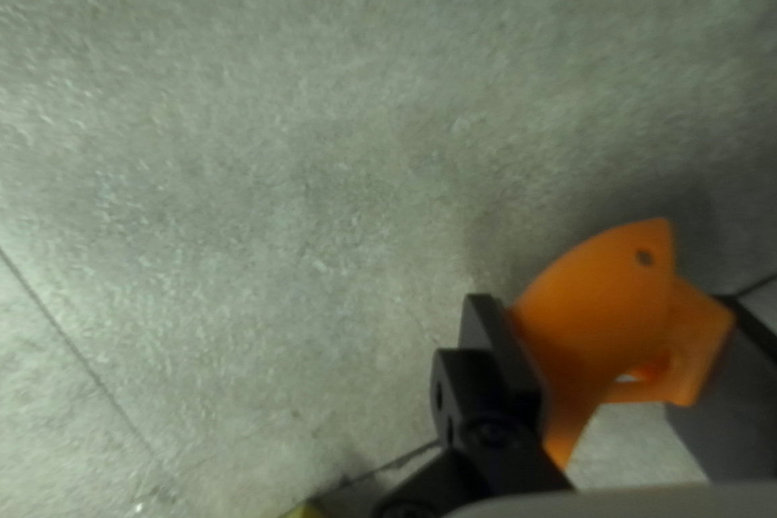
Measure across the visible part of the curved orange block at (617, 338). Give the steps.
Actual size ~ 3.7 cm
Endpoints: (573, 248), (648, 400)
Size in pixels = sqrt((648 - 573)**2 + (400 - 248)**2) = 169 px
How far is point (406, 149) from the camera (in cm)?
16.4
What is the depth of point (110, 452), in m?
0.192
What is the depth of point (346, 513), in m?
0.200
